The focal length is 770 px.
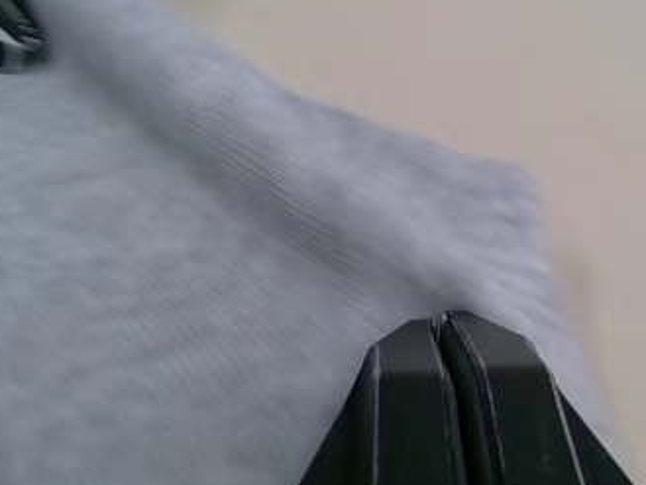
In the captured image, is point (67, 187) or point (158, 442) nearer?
point (158, 442)

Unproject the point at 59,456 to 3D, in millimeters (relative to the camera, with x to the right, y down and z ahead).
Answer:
(-30, 24, 88)

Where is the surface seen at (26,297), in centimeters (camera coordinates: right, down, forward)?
(-4.0, 0.8, 10.8)

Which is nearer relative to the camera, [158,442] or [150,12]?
[158,442]

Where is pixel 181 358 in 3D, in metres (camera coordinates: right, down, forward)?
(-0.018, 0.015, 0.099)

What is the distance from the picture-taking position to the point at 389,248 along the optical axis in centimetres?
10.5

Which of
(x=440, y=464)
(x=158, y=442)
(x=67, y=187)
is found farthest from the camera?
(x=67, y=187)

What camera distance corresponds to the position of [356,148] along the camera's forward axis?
0.119 meters

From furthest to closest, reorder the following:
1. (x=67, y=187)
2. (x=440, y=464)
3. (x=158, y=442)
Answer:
1. (x=67, y=187)
2. (x=158, y=442)
3. (x=440, y=464)

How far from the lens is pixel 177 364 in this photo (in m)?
0.098

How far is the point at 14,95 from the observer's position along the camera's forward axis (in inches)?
5.90

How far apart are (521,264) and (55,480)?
6.4 centimetres

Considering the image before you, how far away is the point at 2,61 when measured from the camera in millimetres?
154

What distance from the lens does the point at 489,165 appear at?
0.118m

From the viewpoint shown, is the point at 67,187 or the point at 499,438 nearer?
the point at 499,438

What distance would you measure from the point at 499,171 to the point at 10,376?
7.4cm

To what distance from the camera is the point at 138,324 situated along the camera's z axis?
10.3cm

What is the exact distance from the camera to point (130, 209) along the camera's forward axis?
0.121m

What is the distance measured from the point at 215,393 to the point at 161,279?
0.86 inches

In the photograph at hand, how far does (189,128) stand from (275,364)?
0.049 meters

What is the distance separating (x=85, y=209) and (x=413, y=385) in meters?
0.071

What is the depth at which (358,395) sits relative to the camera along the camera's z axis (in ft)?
0.232
